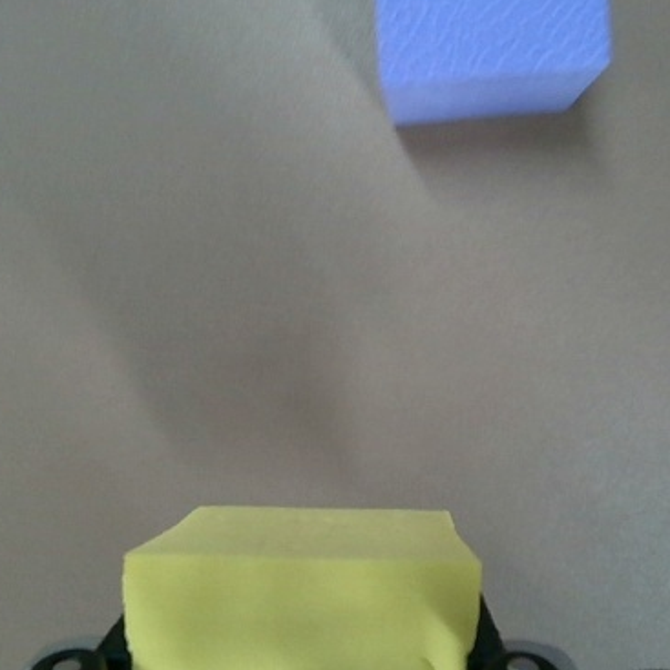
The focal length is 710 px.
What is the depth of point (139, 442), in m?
0.281
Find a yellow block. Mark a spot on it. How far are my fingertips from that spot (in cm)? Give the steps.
Where the fingertips would meet: pixel (313, 625), depth ≈ 16.4 cm
Yellow block: pixel (302, 638), depth ≈ 12.2 cm
Forward = object depth - fingertip depth = 12.2 - 16.4 = -4.2 cm
Right of the fingertips ≈ 0.1 cm
Down from the fingertips ≈ -1.4 cm
Straight-line distance = sqrt(forward^2 + right^2 + down^2) = sqrt((-4.2)^2 + 0.1^2 + (-1.4)^2) = 4.4 cm
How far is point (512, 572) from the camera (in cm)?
27.9
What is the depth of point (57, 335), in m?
0.276
